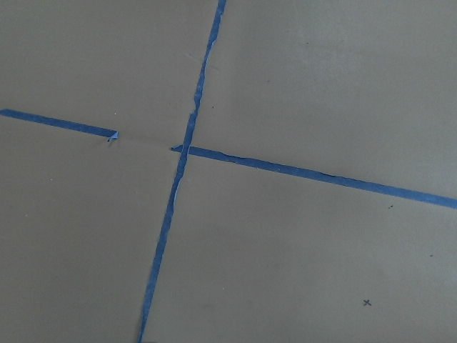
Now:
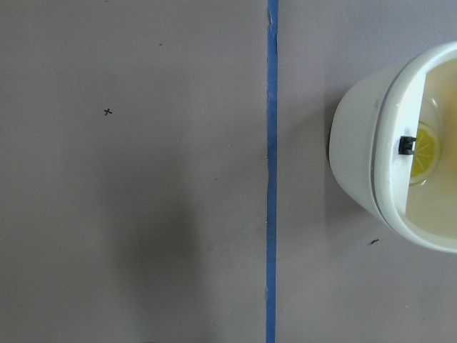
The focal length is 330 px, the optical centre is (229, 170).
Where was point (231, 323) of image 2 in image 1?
out of view
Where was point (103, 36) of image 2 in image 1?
[379, 235]
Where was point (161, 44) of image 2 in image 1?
[432, 255]
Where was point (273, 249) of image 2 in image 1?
out of view
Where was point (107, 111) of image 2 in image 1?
[367, 302]
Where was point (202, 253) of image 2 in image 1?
out of view
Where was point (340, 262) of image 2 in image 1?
out of view
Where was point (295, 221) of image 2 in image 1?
out of view
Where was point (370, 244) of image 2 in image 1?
out of view
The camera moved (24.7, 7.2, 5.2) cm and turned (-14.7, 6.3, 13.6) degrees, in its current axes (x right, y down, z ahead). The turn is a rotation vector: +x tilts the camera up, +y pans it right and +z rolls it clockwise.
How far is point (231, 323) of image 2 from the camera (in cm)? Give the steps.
Same point in image 1: out of view, so can't triangulate
Depth by eye ≈ 36.7 cm
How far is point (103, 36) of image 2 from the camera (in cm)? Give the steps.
Same point in image 1: (379, 235)
Lens distortion: small
With the camera's turn undone = (379, 235) rotated by (14.7, -6.3, -13.6) degrees = (337, 118)
Parallax in x = 337 − 103 = 234 px
Pixels from centre = 337 − 229 = 108 px
Depth = (focal length × move right − pixels from centre × move ahead) ÷ parallax = (330 × 24.7 − 108 × 5.2) ÷ 234 = (8151 − 561.6) ÷ 234 = 7589.4 ÷ 234 = 32.4 cm
